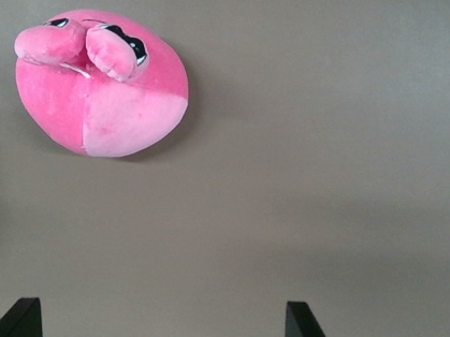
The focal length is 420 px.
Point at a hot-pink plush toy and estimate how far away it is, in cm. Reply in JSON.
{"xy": [101, 82], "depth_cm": 40.0}
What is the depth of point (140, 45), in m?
0.374
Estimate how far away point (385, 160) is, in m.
0.538
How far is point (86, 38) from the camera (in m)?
0.364
